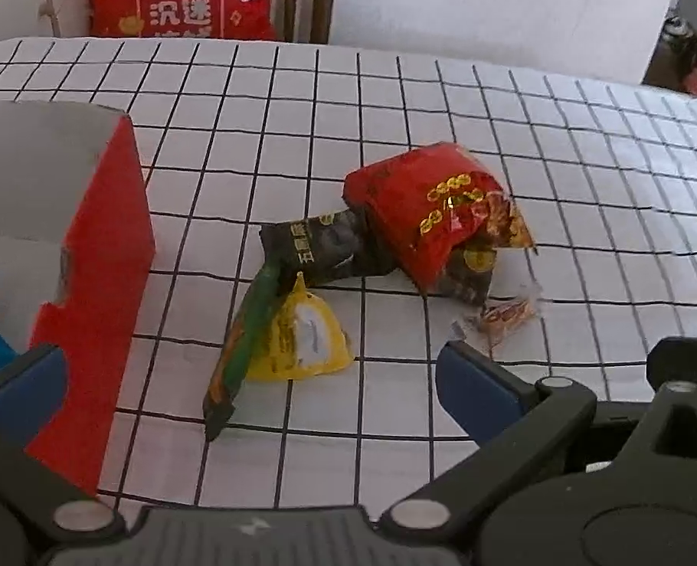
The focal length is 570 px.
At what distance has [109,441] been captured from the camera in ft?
0.881

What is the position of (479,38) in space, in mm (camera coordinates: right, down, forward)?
(304, -522, 1158)

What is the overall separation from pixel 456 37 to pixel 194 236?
997 mm

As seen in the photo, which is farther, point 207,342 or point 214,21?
point 214,21

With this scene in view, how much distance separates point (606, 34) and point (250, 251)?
1179 mm

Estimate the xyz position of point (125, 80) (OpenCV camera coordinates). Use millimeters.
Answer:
(-193, -177, 453)

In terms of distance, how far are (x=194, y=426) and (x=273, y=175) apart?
0.194 m

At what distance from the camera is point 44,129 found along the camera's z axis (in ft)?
0.895

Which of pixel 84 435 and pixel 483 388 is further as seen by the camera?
pixel 84 435

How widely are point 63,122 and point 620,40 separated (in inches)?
51.12

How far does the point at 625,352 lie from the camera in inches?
13.36

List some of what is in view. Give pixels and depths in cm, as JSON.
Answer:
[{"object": "checked white tablecloth", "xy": [603, 159], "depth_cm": 45.7}]

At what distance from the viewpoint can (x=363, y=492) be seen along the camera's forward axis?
27.3 cm

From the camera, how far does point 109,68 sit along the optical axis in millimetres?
464

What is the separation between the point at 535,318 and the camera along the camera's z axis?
34.9 cm

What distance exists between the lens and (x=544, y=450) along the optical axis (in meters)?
0.079

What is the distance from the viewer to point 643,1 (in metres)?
1.086

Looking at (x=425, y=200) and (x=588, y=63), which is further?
(x=588, y=63)
